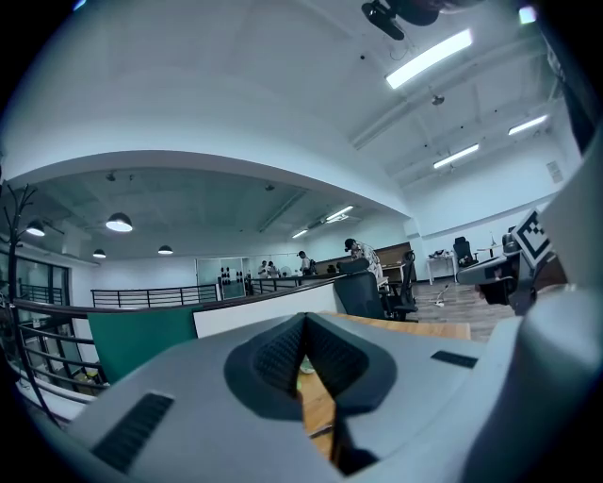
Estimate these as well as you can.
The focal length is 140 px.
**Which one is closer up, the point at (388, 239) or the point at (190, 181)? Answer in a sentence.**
Looking at the point at (388, 239) and the point at (190, 181), what sits nearer the lens is the point at (190, 181).

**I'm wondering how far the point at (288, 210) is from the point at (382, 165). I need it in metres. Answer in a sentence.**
Going straight from the point at (382, 165) to the point at (288, 210) covers 3.45 m.

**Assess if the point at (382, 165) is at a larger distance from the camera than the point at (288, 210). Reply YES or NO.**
NO

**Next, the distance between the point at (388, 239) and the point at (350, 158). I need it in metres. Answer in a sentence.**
The real-world distance between the point at (388, 239) and the point at (350, 158) is approximately 3.53 m.

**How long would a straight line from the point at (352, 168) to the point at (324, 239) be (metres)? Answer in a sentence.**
Measured in 3D, the distance from the point at (352, 168) to the point at (324, 239) is 4.37 m.

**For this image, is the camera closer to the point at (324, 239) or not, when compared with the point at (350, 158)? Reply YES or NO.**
NO

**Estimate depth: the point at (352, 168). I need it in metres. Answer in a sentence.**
In camera coordinates, the point at (352, 168) has a depth of 2.25 m.

